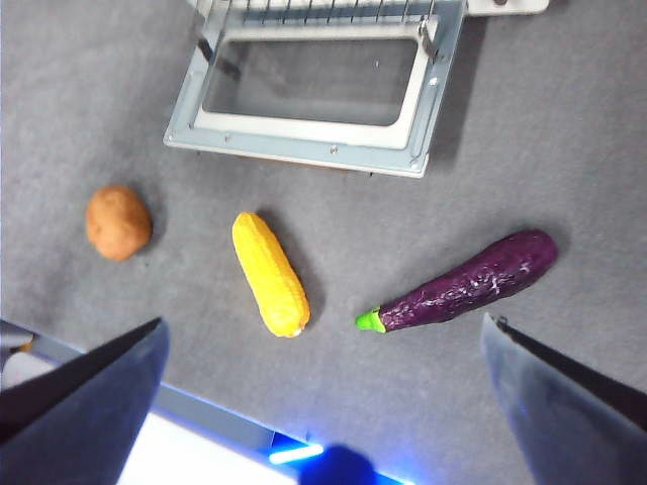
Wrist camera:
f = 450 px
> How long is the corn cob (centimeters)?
13.3 cm
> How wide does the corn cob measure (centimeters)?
4.2 cm
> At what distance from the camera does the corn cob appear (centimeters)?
41.7 cm
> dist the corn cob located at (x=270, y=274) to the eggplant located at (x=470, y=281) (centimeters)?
17.5 cm
